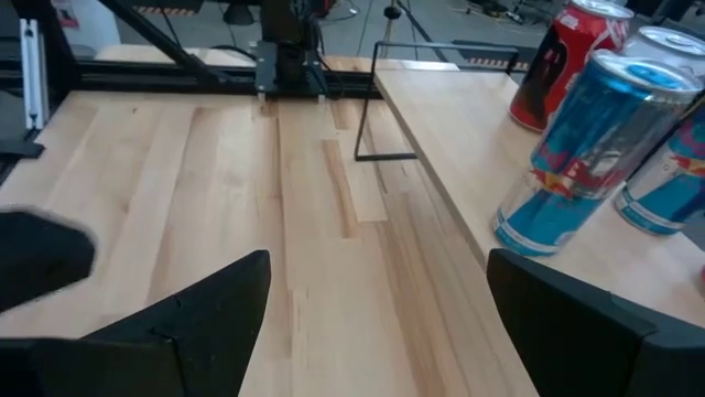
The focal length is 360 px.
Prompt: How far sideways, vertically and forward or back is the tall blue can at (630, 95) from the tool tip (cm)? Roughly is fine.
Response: right by 13 / up by 4 / forward by 9

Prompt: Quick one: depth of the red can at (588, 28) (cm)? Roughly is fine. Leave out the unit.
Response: 32

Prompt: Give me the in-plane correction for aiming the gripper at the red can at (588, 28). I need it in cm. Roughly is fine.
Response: right by 20 / up by 9

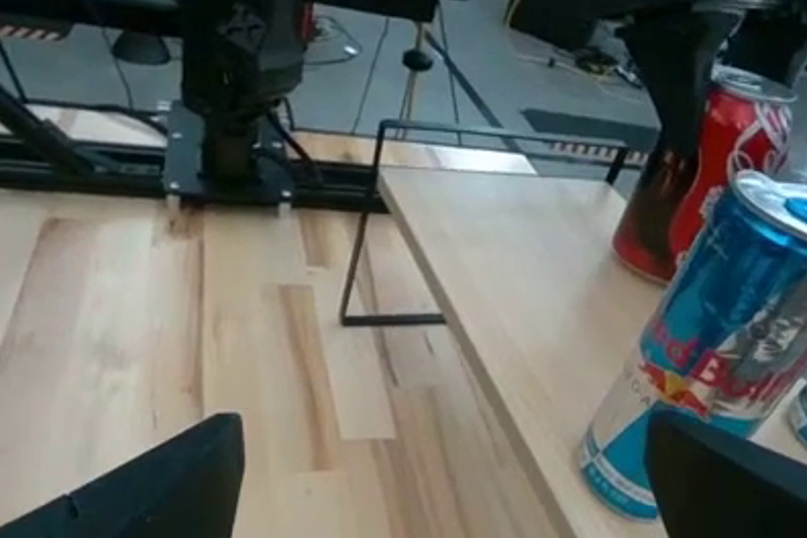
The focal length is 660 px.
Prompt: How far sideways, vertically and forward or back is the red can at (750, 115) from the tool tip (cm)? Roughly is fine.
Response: right by 18 / up by 4 / forward by 27

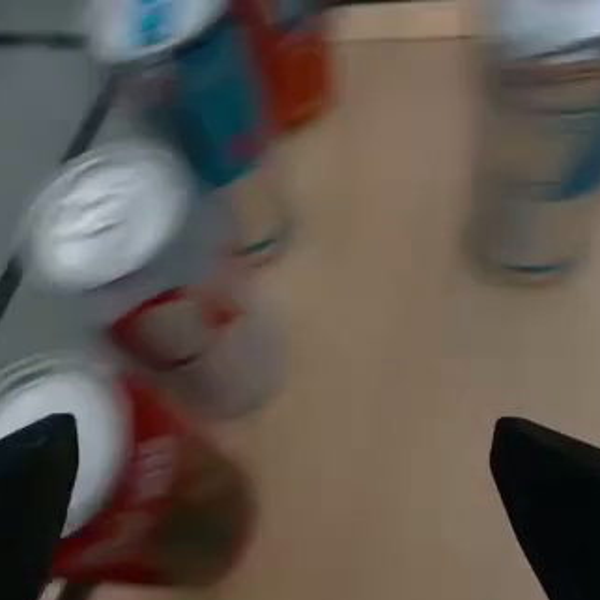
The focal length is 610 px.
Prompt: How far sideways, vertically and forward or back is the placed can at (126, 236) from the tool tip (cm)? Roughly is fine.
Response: left by 4 / up by 2 / forward by 8

